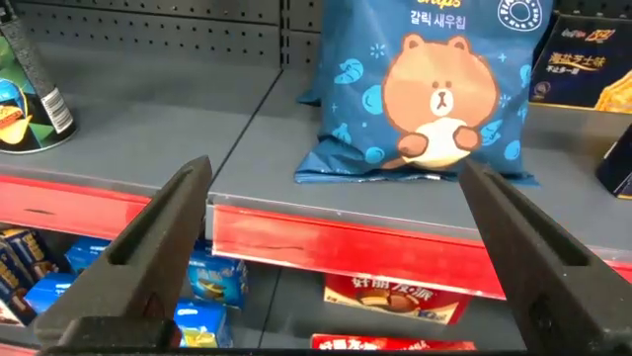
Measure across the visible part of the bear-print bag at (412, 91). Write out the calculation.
Actual size ≈ 21.4 cm
Edges: (309, 91), (527, 91)
Apparent size = 527 - 309 = 218 px
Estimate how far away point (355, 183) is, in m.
0.260
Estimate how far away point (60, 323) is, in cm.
6.0
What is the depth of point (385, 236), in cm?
22.9
